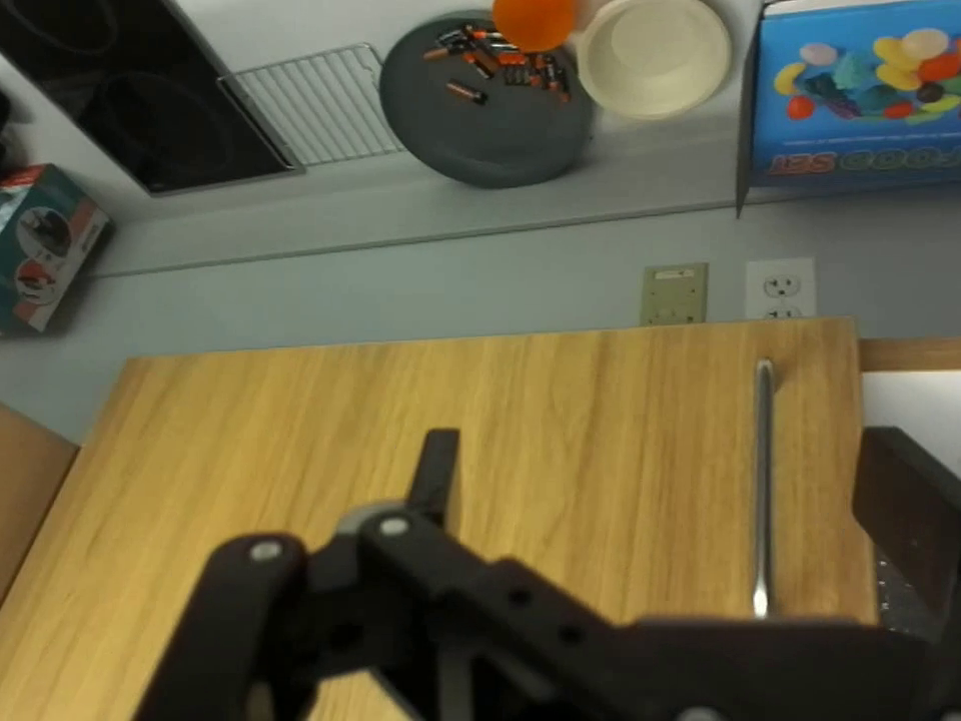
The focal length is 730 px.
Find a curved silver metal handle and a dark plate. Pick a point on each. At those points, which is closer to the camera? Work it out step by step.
Curved silver metal handle: at (764, 382), depth ≈ 29.5 cm
Dark plate: at (506, 143), depth ≈ 91.9 cm
Comparison: 29.5 < 91.9
Closer to the camera: curved silver metal handle
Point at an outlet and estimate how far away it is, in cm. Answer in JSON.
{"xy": [777, 278], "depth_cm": 75.5}
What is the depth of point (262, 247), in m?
1.12
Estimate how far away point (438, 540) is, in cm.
11.3
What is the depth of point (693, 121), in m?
0.86
